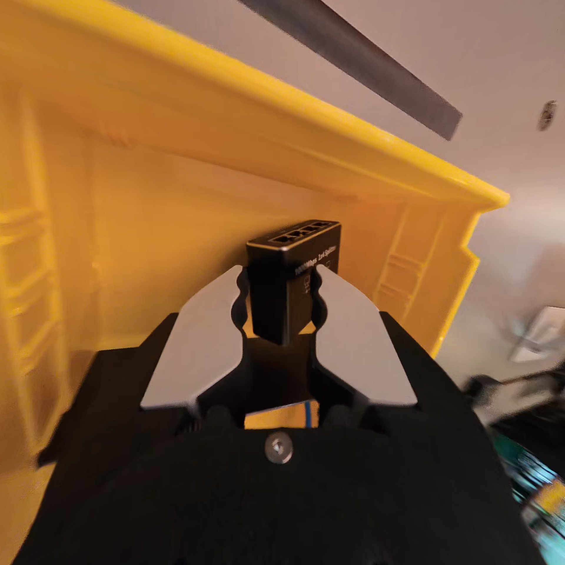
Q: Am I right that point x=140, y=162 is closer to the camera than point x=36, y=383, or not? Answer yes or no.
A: no
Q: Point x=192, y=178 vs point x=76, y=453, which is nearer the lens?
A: Of point x=192, y=178 and point x=76, y=453, the one in front from the camera's view is point x=76, y=453.
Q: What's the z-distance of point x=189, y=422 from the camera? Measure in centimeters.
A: The distance from the camera to point x=189, y=422 is 6.3 centimeters.
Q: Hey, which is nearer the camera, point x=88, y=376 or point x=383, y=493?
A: In this photo, of point x=88, y=376 and point x=383, y=493, the one closer to the camera is point x=383, y=493.
